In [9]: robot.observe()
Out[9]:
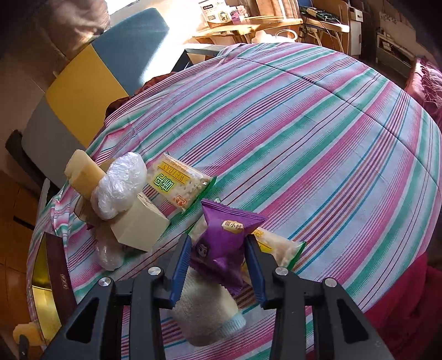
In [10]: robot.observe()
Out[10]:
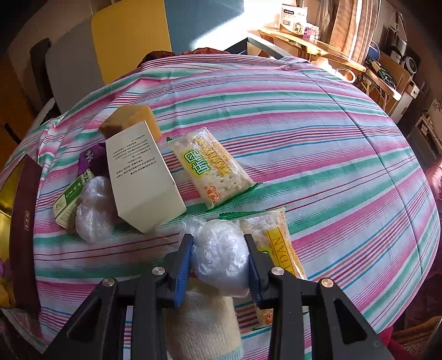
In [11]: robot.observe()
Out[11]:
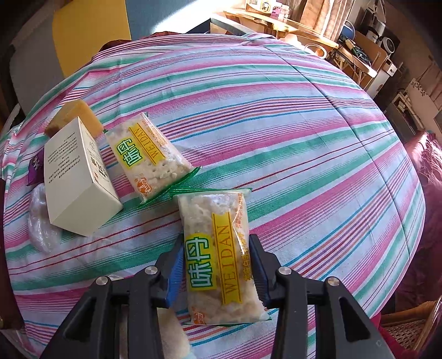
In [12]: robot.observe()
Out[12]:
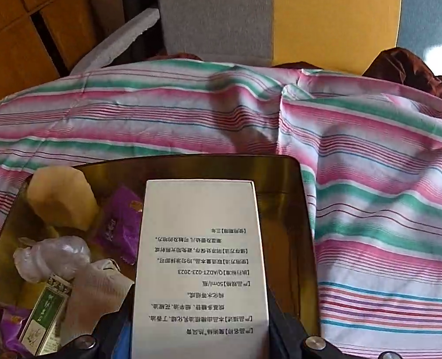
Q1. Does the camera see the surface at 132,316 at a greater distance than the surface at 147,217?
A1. nope

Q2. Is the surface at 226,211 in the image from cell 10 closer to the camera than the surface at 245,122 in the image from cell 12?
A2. yep

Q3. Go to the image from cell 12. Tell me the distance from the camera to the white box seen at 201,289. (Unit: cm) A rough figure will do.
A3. 9

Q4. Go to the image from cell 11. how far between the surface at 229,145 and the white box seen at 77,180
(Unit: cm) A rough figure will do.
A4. 14

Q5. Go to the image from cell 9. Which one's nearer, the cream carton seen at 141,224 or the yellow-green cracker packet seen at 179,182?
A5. cream carton

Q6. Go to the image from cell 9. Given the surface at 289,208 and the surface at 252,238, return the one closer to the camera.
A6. surface at 252,238

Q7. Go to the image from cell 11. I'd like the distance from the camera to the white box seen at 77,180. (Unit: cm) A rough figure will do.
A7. 9

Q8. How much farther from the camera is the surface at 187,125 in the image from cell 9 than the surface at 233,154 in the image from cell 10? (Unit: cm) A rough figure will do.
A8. 8

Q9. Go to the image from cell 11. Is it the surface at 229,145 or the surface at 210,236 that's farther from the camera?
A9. surface at 229,145

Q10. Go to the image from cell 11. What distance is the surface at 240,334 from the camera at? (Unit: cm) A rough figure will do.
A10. 10

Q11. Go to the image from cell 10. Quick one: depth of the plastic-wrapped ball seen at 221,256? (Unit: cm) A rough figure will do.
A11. 10

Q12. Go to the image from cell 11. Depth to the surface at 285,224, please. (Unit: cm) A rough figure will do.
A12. 13

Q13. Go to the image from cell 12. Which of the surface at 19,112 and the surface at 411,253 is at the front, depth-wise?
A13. surface at 411,253

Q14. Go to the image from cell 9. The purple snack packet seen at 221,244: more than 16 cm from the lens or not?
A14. nope

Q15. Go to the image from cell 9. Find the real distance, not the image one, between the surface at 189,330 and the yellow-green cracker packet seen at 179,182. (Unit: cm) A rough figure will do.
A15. 15

